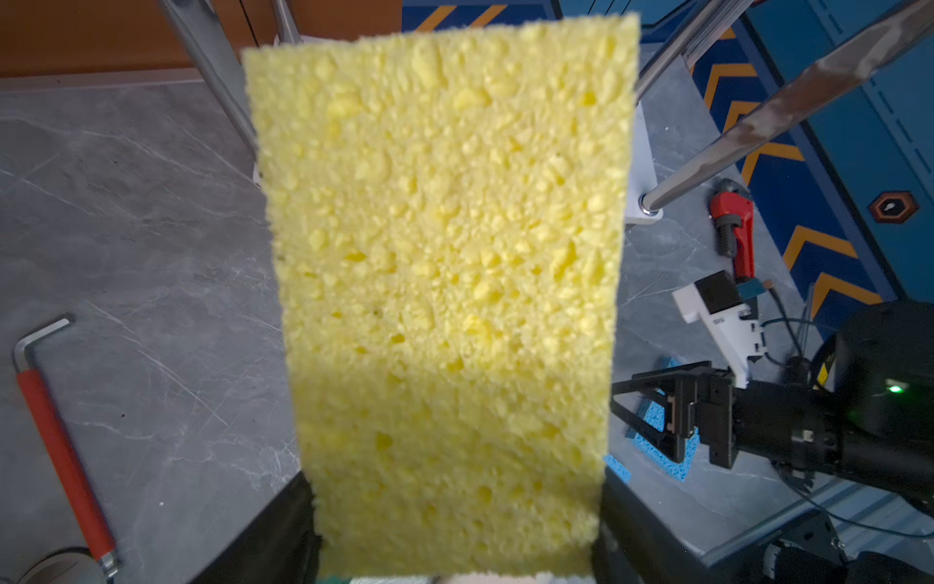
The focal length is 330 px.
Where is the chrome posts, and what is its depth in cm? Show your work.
Location: (788, 101)
Edges: (779, 90), (800, 122)
Size in the image = sqrt((800 - 779)**2 + (122 - 90)**2) = 38 px
Actual size ~ 3.1 cm
Depth = focal length * actual size / size in the image = 330 * 3.1 / 38 = 26.9 cm
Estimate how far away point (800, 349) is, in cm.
48.4
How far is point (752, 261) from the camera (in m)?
0.503
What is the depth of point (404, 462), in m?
0.079
